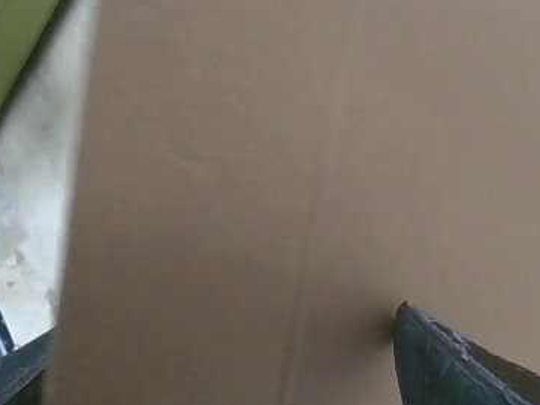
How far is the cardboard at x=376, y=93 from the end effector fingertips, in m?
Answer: The gap between the jaw tips and the cardboard is about 0.062 metres.
